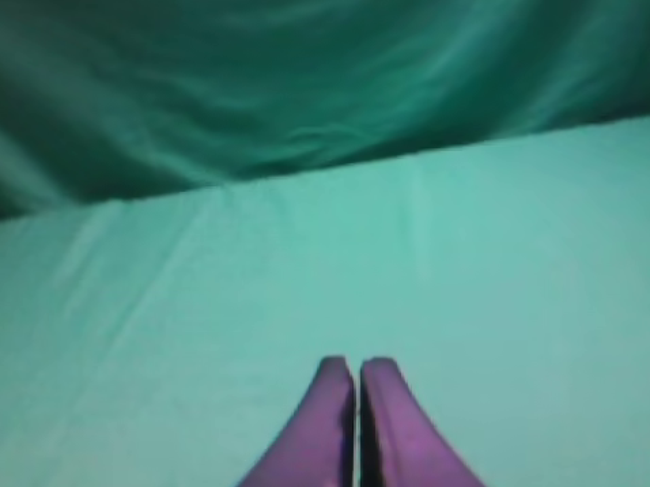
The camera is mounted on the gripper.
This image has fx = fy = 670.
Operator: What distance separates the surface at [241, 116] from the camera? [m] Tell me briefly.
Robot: The z-distance from the camera to the surface at [241, 116] is 0.765 m.
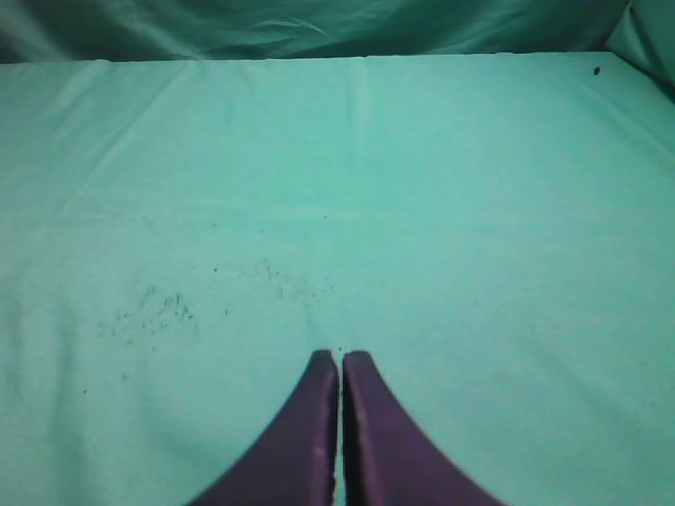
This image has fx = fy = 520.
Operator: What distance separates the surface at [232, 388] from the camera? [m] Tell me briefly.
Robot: The z-distance from the camera to the surface at [232, 388] is 0.281 m.
